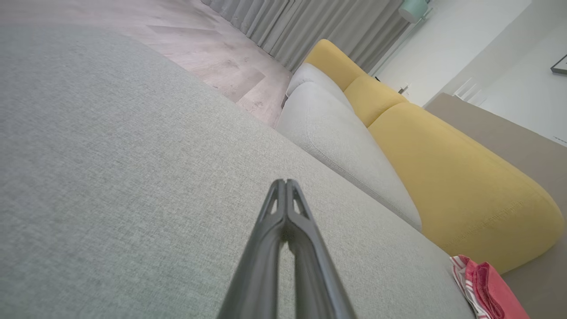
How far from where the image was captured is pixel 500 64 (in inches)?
58.77

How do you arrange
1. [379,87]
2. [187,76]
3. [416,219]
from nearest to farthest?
[187,76]
[416,219]
[379,87]

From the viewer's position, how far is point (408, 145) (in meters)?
1.137

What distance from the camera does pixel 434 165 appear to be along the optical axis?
35.98 inches

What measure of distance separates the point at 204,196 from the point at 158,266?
6.6 cm

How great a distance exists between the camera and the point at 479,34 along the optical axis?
1.586 meters

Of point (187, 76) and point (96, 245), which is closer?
point (96, 245)

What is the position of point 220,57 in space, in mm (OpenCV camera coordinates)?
(-505, -906, 1744)

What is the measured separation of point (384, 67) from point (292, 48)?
135.9 cm

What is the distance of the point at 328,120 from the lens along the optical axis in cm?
82.0

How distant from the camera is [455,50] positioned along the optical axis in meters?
1.747

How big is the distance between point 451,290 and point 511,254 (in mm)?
556

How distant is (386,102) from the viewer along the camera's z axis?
1.609 m

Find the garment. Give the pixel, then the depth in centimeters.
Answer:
[485,287], 36.5 centimeters

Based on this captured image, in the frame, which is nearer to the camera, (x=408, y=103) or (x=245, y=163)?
(x=245, y=163)

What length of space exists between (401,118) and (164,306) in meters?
1.514

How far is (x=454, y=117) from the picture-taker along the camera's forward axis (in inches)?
54.69

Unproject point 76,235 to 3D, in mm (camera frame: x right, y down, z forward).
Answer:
(-116, 37, 117)
